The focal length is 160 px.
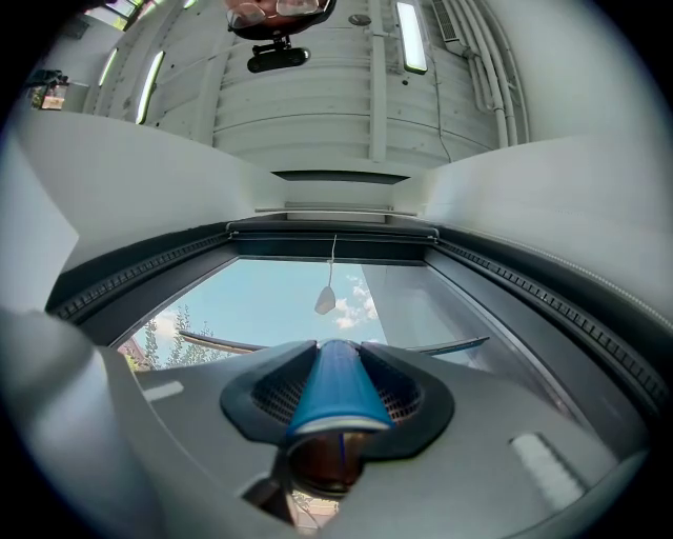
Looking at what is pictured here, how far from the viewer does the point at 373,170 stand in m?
1.101

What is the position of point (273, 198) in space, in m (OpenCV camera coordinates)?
(-0.387, -0.389, 0.849)

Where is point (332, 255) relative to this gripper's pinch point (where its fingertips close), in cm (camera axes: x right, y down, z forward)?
(-1.5, -8.3, 37.3)

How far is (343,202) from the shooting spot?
3.588 ft

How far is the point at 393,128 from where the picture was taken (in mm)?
1140

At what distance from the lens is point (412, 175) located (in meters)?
1.104

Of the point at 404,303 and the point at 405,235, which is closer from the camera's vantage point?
the point at 404,303

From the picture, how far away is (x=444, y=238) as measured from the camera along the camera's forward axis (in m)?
0.451

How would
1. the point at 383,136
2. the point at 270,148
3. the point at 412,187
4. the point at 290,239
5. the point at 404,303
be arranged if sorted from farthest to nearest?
the point at 270,148 → the point at 383,136 → the point at 412,187 → the point at 290,239 → the point at 404,303

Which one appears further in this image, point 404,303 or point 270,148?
point 270,148

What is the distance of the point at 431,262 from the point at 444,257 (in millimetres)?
65

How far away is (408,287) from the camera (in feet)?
1.423

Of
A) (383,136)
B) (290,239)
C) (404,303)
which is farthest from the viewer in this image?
(383,136)

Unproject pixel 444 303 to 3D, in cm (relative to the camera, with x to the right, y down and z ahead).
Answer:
(27.1, 10.1, 36.5)

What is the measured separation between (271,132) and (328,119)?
20.95 inches

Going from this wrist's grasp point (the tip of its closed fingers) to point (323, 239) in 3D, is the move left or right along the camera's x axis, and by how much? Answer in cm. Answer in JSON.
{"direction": "left", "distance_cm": 4.0}

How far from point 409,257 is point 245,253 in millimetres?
543

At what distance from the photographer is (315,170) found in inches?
43.70

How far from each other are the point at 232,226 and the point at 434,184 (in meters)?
0.760

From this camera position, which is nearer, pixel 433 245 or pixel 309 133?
pixel 433 245

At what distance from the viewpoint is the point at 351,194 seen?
1082 mm

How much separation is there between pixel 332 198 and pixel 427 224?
28.41 inches

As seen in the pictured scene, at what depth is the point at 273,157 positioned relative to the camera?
1.232 meters

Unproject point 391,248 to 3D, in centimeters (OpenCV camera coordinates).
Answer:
(15.7, -4.9, 46.9)

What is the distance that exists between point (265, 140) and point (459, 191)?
5.262 feet

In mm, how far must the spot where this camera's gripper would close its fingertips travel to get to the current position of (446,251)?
423

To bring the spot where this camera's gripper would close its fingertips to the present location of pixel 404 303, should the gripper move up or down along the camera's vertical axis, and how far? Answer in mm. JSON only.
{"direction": "down", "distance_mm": 46}
